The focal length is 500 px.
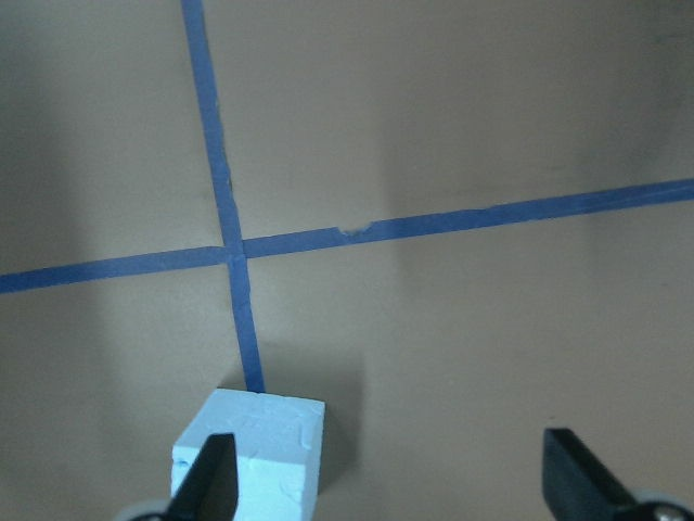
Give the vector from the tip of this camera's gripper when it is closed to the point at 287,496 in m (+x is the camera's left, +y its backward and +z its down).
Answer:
(0.038, -0.055, 0.043)

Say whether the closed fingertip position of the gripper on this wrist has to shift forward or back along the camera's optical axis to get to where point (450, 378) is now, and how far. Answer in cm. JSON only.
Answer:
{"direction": "forward", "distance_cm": 10.2}

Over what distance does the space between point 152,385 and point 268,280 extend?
90mm

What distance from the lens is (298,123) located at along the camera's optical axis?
0.243 meters

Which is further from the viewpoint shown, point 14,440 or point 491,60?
point 14,440

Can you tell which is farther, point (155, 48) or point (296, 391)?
point (296, 391)

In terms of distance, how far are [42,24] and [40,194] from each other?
8.3cm

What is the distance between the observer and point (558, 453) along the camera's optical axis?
0.133 meters

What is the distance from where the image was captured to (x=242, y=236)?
25.6cm

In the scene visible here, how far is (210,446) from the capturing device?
13.6 centimetres

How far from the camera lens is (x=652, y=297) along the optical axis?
246 millimetres

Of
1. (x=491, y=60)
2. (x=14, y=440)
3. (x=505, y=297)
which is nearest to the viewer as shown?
(x=491, y=60)

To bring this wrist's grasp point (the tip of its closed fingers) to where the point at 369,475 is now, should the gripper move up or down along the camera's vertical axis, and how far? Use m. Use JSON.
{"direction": "down", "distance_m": 0.061}

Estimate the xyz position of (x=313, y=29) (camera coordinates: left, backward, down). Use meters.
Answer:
(0.016, -0.234, -0.107)

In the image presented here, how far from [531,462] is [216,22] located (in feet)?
0.895

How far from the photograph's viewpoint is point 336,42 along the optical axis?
23.4cm

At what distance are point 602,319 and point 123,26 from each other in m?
0.273

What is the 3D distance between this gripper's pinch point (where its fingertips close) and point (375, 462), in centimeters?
12.6

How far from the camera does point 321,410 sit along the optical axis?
0.262 metres

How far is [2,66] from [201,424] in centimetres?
20.2

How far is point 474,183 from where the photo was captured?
242mm

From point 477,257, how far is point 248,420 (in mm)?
137

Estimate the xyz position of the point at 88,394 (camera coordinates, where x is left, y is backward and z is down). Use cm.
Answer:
(14.6, -28.1, 7.5)

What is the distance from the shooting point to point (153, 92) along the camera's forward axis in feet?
0.805

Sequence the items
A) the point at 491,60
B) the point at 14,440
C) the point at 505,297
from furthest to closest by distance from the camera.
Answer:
the point at 14,440 > the point at 505,297 > the point at 491,60

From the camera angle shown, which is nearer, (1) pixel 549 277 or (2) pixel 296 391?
(1) pixel 549 277

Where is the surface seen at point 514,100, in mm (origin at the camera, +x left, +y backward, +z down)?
(-76, -233, -74)
